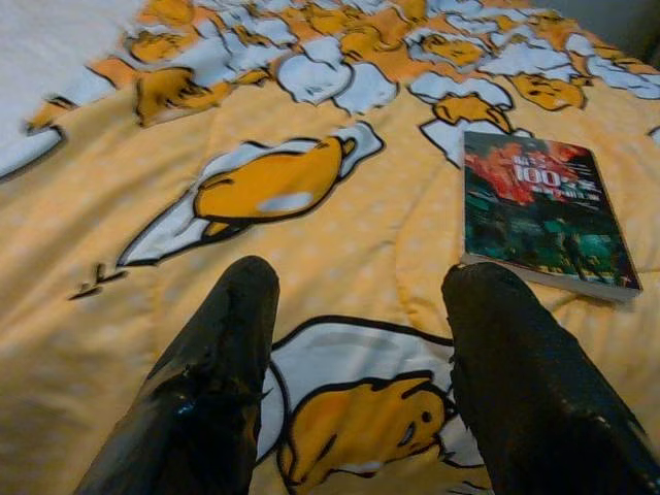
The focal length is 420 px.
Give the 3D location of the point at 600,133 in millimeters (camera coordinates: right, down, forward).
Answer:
(330, -137, 503)

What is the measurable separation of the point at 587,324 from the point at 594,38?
2.424 feet

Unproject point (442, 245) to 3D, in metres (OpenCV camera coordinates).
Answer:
(0.098, 0.000, 0.358)

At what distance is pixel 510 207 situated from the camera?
1.286ft

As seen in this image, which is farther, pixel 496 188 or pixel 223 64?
pixel 223 64

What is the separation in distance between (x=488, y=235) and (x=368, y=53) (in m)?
0.415

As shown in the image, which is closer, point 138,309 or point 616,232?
point 138,309

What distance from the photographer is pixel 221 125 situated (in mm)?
445

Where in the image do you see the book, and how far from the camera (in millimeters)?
(541, 211), 390 millimeters

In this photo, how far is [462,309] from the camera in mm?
94

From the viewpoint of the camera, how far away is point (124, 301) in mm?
298

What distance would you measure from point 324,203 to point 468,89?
1.085 feet

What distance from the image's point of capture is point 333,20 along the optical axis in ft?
2.586

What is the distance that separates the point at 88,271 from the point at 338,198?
210 millimetres

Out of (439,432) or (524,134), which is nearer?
(439,432)

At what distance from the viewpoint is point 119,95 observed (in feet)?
1.397

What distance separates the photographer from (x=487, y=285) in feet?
0.282

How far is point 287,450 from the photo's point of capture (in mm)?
333
